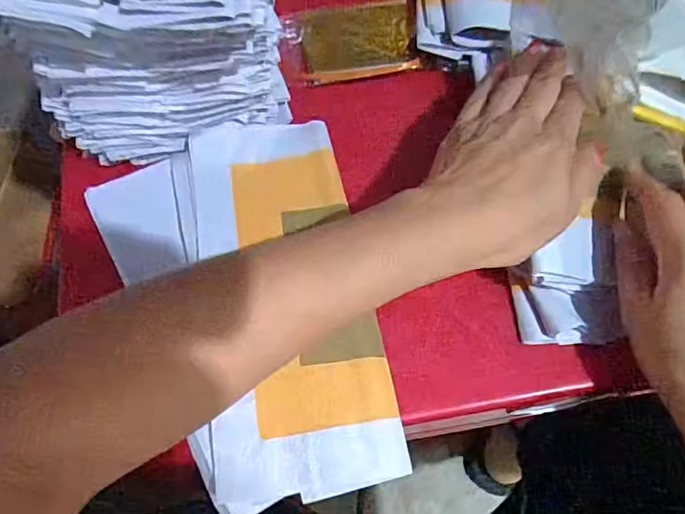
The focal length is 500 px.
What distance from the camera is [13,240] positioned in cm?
63.4

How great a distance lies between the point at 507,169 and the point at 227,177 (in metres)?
0.185

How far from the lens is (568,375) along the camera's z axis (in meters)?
0.310

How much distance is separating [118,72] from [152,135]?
0.065 metres

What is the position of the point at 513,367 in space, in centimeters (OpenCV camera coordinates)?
(10.7, 6.9, 31.5)

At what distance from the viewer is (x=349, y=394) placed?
289mm

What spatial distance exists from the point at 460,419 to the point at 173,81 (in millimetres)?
274

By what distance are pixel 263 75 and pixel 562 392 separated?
27.2cm

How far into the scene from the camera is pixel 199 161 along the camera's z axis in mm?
346

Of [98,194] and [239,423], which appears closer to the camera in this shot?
[239,423]

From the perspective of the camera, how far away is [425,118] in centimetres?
38.4

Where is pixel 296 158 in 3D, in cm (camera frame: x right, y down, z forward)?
(-3.2, -6.8, 35.1)

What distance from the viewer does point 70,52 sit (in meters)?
0.267

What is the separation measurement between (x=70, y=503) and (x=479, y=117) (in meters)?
0.284

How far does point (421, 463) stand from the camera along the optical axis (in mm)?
739

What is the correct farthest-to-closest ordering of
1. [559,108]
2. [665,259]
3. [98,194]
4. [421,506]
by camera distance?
[421,506], [98,194], [559,108], [665,259]

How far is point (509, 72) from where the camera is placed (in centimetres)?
32.8

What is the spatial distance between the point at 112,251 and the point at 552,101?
290 millimetres

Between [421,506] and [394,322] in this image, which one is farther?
[421,506]

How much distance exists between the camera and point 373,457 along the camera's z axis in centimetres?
27.7

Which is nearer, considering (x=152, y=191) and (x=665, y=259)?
(x=665, y=259)

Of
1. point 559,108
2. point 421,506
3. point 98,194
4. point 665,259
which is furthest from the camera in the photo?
point 421,506

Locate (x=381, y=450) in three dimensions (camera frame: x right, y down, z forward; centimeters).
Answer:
(2.2, 10.7, 27.9)
